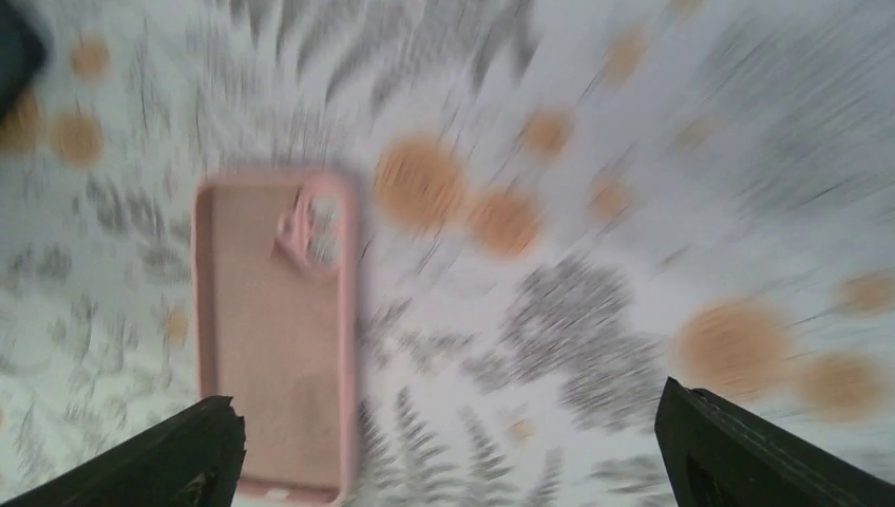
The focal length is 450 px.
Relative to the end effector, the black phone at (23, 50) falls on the left.
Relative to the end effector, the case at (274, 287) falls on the left.
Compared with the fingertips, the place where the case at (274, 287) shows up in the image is higher.
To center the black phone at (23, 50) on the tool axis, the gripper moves 20.9 centimeters left and 6.9 centimeters up.
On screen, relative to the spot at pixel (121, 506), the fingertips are higher.
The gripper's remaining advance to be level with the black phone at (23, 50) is 15.8 centimeters.
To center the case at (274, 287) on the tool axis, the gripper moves 8.6 centimeters left and 3.1 centimeters down.
